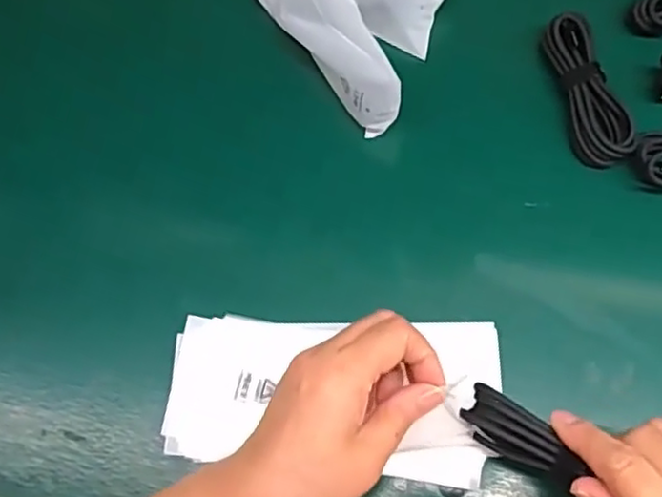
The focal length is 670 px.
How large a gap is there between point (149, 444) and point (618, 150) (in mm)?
330

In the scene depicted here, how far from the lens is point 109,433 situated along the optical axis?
1.265ft

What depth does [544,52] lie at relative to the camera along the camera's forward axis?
440 millimetres

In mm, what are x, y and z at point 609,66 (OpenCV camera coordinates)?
(198, -130, 460)

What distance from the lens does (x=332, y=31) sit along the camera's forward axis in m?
0.435

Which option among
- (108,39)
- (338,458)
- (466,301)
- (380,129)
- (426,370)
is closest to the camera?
(338,458)

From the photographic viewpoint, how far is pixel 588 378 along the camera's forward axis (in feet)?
1.216

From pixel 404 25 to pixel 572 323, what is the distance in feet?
0.738

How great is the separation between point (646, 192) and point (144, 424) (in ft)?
1.088

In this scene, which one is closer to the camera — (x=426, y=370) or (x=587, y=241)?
(x=426, y=370)

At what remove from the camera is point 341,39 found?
0.428 meters

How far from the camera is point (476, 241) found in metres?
0.408

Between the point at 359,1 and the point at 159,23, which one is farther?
the point at 159,23

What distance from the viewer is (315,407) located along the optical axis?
0.299 m

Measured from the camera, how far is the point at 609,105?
0.413m

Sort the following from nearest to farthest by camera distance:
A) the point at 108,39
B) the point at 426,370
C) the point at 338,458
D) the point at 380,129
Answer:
the point at 338,458, the point at 426,370, the point at 380,129, the point at 108,39

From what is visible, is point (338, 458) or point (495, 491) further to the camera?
point (495, 491)

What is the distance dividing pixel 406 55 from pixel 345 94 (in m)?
0.062

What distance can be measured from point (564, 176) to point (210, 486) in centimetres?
27.6

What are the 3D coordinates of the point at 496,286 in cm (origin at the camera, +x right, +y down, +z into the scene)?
(10.0, 2.3, 39.3)

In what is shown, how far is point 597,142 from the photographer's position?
408mm

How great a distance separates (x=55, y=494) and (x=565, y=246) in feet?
1.063

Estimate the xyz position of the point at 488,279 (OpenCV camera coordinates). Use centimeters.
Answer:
(9.6, 1.8, 39.6)
